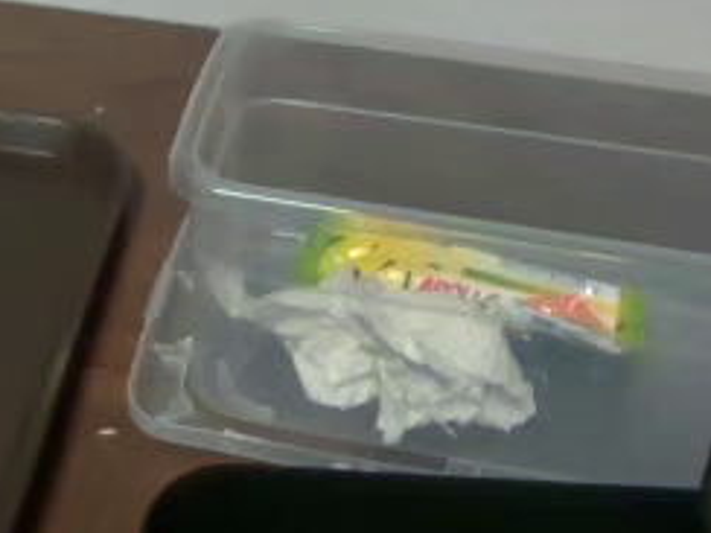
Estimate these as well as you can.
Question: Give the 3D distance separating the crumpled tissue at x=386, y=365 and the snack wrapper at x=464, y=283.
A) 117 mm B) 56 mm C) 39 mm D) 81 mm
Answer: B) 56 mm

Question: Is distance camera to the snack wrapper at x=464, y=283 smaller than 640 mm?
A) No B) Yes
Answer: B) Yes

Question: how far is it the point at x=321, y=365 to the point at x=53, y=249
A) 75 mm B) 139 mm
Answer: B) 139 mm

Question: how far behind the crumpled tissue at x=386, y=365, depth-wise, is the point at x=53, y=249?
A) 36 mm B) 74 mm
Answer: B) 74 mm

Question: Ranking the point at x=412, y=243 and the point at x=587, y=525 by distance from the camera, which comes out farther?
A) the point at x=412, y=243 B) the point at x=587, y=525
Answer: A) the point at x=412, y=243

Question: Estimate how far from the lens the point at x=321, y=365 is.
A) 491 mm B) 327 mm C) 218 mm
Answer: B) 327 mm

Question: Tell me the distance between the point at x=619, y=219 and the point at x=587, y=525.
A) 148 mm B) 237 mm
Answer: A) 148 mm

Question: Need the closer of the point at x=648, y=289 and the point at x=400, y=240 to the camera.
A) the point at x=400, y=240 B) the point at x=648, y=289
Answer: A) the point at x=400, y=240

